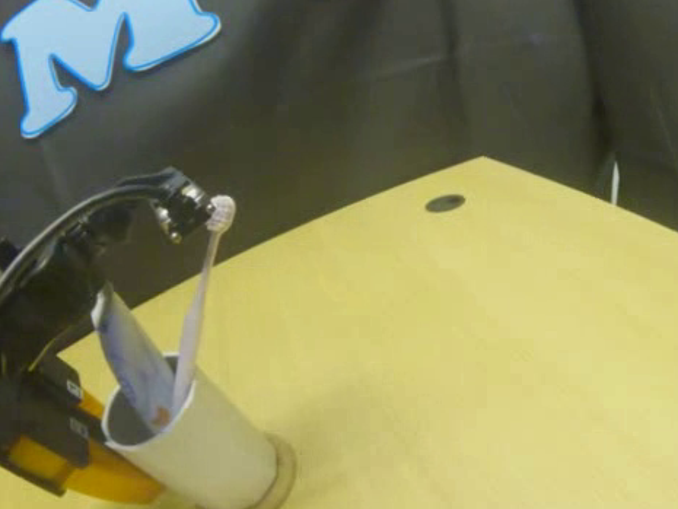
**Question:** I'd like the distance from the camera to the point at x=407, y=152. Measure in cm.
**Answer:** 78.8 cm

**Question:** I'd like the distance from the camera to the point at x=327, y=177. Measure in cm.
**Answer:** 76.9 cm

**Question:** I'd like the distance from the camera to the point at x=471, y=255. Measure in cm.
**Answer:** 49.9 cm

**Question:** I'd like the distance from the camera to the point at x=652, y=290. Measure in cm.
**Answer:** 33.4 cm

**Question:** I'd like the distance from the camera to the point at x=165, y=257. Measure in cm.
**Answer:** 73.9 cm

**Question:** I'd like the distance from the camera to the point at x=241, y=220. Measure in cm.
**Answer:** 75.5 cm

